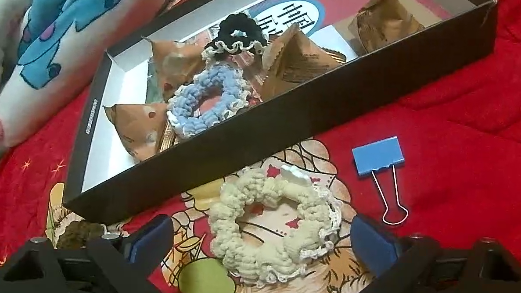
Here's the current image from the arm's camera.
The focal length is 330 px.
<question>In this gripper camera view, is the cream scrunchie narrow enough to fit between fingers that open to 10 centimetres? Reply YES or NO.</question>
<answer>YES.</answer>
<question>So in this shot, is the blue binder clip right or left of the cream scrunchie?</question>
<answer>Right.</answer>
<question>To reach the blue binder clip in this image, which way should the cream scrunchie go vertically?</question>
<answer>Up.</answer>
